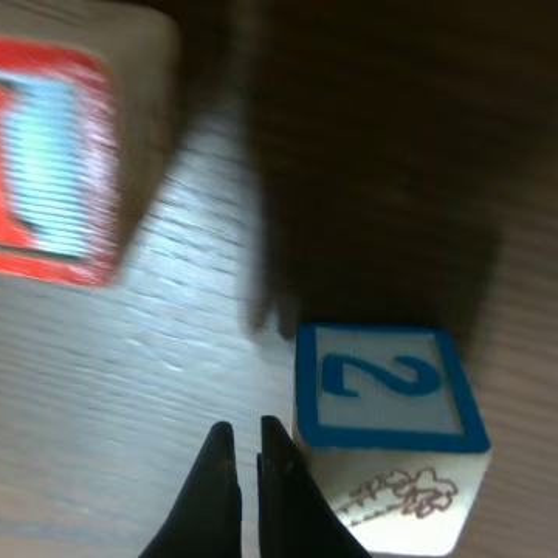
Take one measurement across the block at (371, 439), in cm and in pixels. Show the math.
True span: about 3.1 cm
Edge pixels: (294, 438), (488, 442)
Span in the image = sqrt((488 - 294)^2 + (442 - 438)^2) = 194 px
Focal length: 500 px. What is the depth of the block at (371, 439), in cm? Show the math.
Depth = focal length * true span / span in the image = 500 * 3.1 / 194 = 8.0 cm
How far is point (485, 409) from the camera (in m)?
0.110
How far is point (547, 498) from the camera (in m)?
0.124
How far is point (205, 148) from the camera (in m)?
0.084
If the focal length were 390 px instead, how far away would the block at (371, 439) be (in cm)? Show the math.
Depth = focal length * true span / span in the image = 390 * 3.1 / 194 = 6.2 cm
